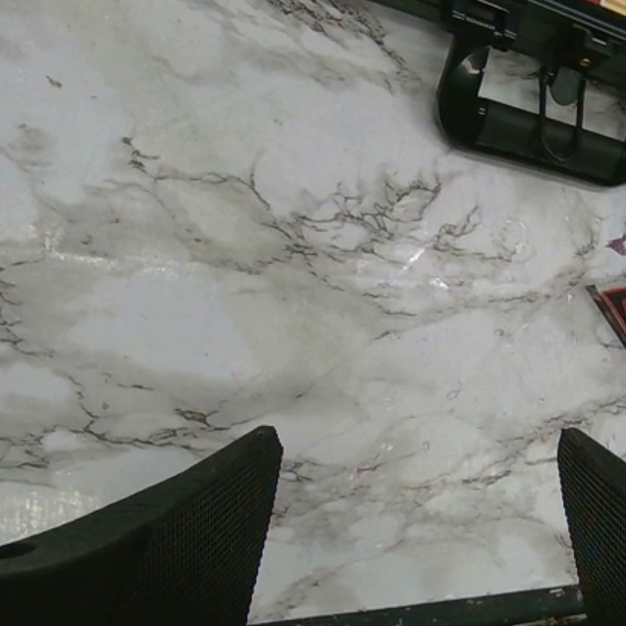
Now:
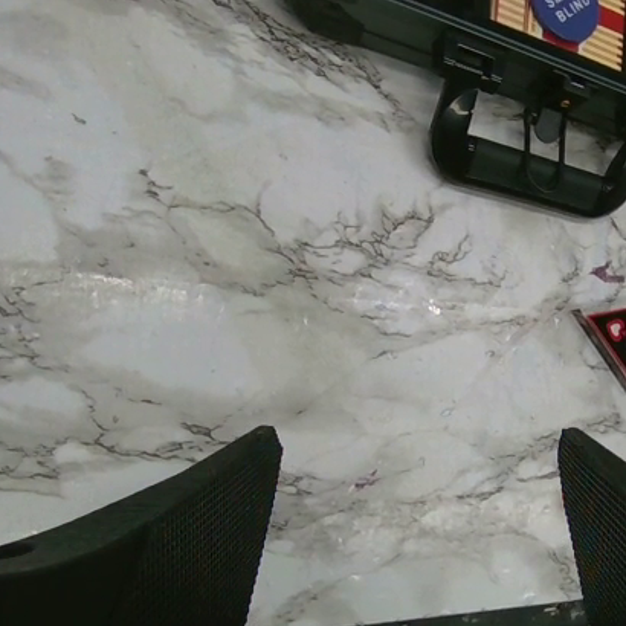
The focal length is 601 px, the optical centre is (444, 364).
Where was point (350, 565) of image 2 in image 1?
[352, 551]
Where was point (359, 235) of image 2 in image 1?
[361, 208]
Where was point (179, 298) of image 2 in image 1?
[169, 277]
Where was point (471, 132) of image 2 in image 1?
[481, 93]
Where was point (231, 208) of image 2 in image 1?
[223, 179]
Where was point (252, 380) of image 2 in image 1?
[248, 364]
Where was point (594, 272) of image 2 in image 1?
[611, 245]
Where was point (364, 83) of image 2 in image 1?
[365, 39]
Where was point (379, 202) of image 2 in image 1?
[382, 171]
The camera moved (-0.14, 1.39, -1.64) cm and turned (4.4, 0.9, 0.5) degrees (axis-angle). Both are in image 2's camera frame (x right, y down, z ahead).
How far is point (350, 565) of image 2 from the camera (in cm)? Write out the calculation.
In image 1: (352, 551)
Lens distortion: small
Without the rotation = (352, 551) rotated by (-4.4, -0.9, -0.5) degrees = (342, 604)
Shift in y = 604 − 565 = 39 px
Pixels from centre = 604 − 364 = 240 px
Depth = (focal length × move down − pixels from centre × move ahead) / shift = (601 × 1.39 − 240 × (-1.64)) / 39 = (835.39 − (-393.6)) / 39 = 1228.99 / 39 = 31.5 cm
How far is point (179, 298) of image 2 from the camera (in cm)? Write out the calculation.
In image 1: (169, 277)
Lens distortion: small
Without the rotation = (169, 277) rotated by (-4.4, -0.9, -0.5) degrees = (159, 326)
Shift in y = 326 − 298 = 28 px
Pixels from centre = 326 − 364 = -38 px
Depth = (focal length × move down − pixels from centre × move ahead) / shift = (601 × 1.39 − (-38) × (-1.64)) / 28 = (835.39 − 62.32) / 28 = 773.07 / 28 = 27.6 cm
